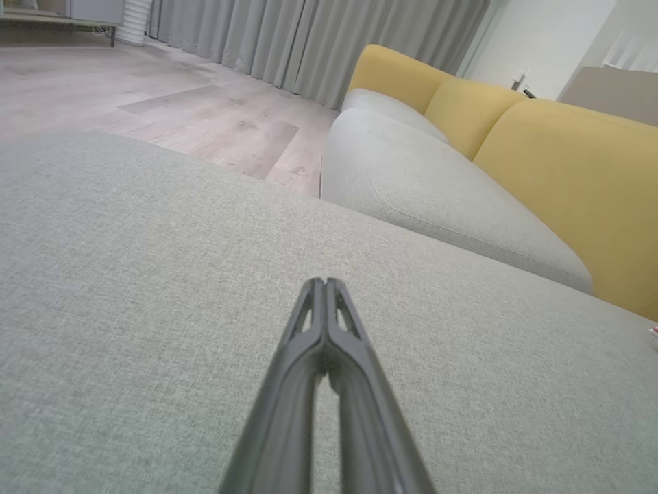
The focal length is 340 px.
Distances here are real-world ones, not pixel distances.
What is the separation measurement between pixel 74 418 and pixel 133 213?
16.4 cm

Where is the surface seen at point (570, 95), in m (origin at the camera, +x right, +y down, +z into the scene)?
(1.132, -0.710, 1.583)

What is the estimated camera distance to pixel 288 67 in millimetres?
3308

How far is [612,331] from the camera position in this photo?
1.227ft

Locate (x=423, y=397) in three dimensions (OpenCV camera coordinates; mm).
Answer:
(57, 90, 196)

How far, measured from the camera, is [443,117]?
7.126 feet

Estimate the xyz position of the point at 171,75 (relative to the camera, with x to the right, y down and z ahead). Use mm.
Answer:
(-1052, -1145, 2230)

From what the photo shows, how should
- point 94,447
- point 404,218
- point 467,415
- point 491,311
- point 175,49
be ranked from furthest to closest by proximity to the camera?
point 175,49 > point 404,218 > point 491,311 > point 467,415 > point 94,447

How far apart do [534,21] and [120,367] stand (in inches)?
111.67

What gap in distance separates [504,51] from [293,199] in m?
2.749

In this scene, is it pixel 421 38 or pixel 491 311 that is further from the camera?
pixel 421 38

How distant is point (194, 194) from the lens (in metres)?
0.311

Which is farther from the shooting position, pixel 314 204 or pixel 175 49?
pixel 175 49

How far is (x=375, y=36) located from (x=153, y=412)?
3671 millimetres

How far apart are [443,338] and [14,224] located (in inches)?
11.82

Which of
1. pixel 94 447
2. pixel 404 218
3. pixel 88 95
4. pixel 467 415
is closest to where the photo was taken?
pixel 94 447

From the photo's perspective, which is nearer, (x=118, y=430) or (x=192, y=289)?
(x=118, y=430)

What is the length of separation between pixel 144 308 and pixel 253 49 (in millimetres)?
3655

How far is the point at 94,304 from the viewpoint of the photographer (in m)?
0.172

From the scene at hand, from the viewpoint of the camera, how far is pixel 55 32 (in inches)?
84.05

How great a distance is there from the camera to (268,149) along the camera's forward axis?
1.680m

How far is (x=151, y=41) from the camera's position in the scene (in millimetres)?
3035

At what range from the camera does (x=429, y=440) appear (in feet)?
0.574
